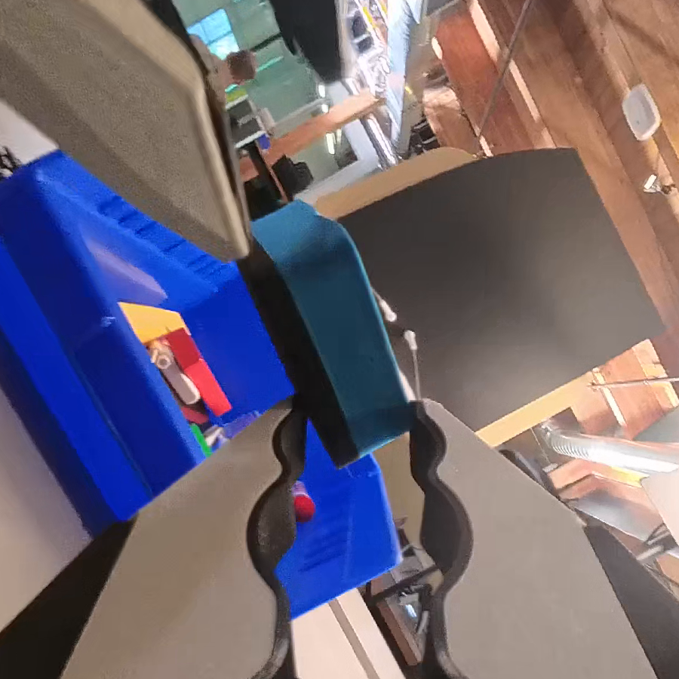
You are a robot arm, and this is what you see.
**Question:** From the camera, how far is the spot at pixel <376, 588>?
**Answer:** 1793 mm

**Question:** does the spot at pixel <607, 606> sit closer to the lens than the spot at pixel <560, 359> does
**Answer:** yep

**Question:** From where this photo was taken, how far away is the spot at pixel <293, 9>?
**Answer:** 133 mm

**Question:** How far is the spot at pixel <376, 588> located from the spot at pixel <607, 606>?
**Answer:** 1890 mm

**Question:** What depth would a depth sensor at the camera report for the spot at pixel <288, 499>?
**Answer:** 105 mm

